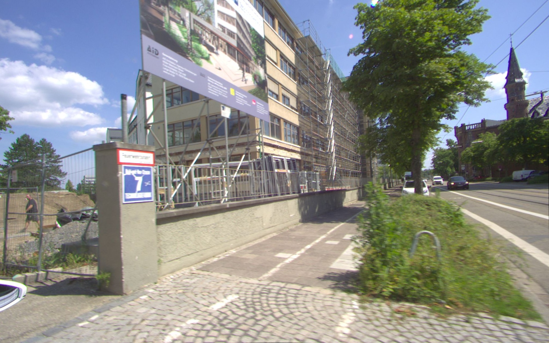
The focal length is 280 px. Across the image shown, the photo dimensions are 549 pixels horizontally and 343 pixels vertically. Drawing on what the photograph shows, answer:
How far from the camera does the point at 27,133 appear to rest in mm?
72519

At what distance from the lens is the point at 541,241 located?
6.15 meters

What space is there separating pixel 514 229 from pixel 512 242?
1.79 meters

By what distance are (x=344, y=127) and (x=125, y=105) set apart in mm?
54066

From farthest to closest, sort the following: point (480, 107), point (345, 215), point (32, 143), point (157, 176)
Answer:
point (32, 143) → point (480, 107) → point (345, 215) → point (157, 176)

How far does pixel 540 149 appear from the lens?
46.0m

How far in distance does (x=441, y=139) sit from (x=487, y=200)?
17275mm

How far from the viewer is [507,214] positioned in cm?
1059

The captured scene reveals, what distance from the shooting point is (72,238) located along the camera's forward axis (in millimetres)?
8997

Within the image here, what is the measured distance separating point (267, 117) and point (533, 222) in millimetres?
8760

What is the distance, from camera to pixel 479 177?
240ft

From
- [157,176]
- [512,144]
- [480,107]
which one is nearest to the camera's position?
[157,176]

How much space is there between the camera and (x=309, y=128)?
4049cm

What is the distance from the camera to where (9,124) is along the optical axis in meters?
22.4

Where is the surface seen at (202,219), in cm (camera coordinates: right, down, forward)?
(-136, 78, 529)

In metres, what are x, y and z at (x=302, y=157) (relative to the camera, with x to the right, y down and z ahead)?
(3.71, -2.44, 37.19)

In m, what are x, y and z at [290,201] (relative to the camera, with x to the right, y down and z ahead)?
(0.50, 0.77, 9.14)

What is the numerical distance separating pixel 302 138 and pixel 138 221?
40.1 meters

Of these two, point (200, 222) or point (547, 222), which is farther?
point (547, 222)

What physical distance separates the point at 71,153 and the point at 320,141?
4130cm

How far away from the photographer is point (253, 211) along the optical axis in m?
6.97

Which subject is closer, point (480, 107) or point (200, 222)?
point (200, 222)
